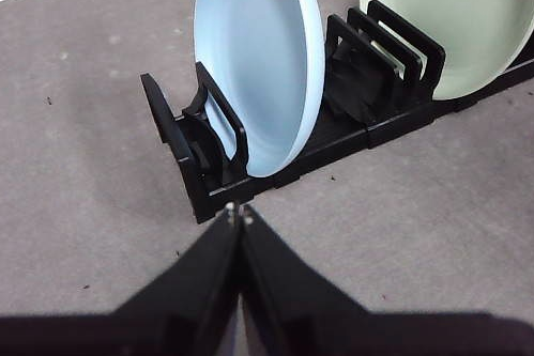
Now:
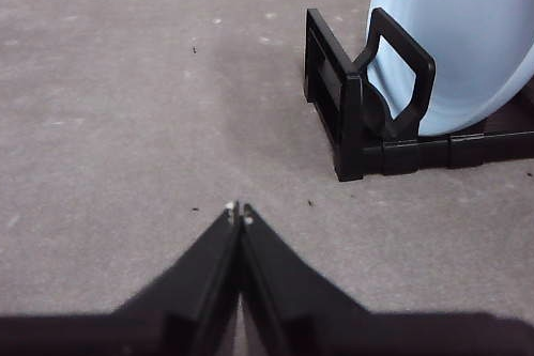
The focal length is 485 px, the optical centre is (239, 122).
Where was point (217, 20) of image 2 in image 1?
[64, 55]
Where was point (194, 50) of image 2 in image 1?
[49, 101]
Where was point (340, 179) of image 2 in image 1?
[198, 221]
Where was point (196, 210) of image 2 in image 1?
[87, 287]
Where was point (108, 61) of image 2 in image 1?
out of view
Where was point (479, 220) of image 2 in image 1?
[300, 233]
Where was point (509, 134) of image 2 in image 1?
[313, 152]
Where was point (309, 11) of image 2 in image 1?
[142, 77]
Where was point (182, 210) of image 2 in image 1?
[76, 290]
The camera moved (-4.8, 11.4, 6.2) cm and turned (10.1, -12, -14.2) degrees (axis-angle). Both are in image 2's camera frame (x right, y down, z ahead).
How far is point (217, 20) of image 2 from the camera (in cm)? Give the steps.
In image 1: (64, 55)
Lens distortion: small
Without the rotation = (64, 55) rotated by (-10.1, 12, 14.2) degrees = (183, 115)
Disparity in y = 115 - 20 = 95 px
Pixels from centre = 115 - 122 = -7 px
Depth = (focal length * move down - pixels from centre * move ahead) / disparity = (485 * 11.4 - (-7) * 6.2) / 95 = (5529 - (-43.4)) / 95 = 5572.4 / 95 = 58.7 cm
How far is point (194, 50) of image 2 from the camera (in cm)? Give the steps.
In image 1: (49, 101)
Lens distortion: small
Without the rotation = (49, 101) rotated by (-10.1, 12, 14.2) degrees = (158, 154)
Disparity in y = 154 - 50 = 104 px
Pixels from centre = 154 - 122 = 32 px
Depth = (focal length * move down - pixels from centre * move ahead) / disparity = (485 * 11.4 - 32 * 6.2) / 104 = (5529 - 198.4) / 104 = 5330.6 / 104 = 51.3 cm
